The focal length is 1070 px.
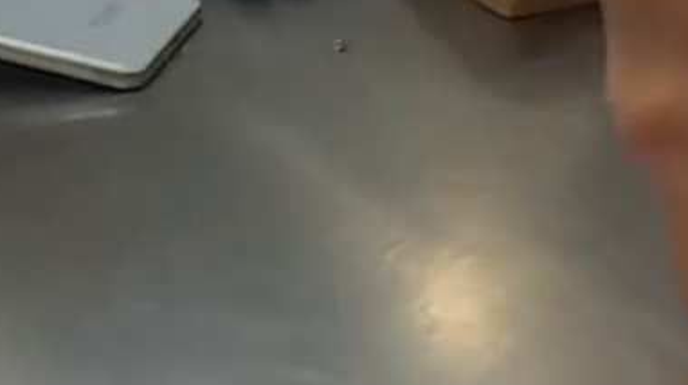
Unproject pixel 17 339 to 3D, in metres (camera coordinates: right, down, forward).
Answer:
(-0.177, 0.079, 0.579)

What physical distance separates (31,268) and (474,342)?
243mm

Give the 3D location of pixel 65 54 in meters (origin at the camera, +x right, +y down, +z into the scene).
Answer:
(-0.101, -0.050, 0.384)

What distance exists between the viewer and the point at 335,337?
0.598 m

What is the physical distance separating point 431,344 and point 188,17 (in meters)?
0.253

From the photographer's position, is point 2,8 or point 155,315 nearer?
point 2,8

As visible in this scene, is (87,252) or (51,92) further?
(87,252)

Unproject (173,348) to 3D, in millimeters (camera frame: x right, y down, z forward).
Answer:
(-94, 86, 595)

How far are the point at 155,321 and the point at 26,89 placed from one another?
0.227 meters

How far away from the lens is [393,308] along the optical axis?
0.590m

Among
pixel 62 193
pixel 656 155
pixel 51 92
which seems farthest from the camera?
pixel 62 193

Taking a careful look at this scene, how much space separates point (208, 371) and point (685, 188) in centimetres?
49.4

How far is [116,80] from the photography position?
0.384 meters

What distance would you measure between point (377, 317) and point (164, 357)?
120 millimetres

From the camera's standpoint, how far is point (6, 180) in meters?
0.542

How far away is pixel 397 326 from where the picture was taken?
0.594m

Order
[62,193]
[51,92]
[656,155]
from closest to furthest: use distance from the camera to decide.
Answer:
[656,155] → [51,92] → [62,193]

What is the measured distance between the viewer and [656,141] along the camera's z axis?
0.134 meters

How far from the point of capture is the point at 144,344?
0.593 m

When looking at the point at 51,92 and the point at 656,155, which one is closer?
the point at 656,155

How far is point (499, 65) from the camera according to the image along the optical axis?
49.3 cm

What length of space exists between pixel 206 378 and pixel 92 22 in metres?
0.256

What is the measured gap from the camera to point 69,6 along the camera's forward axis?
416mm
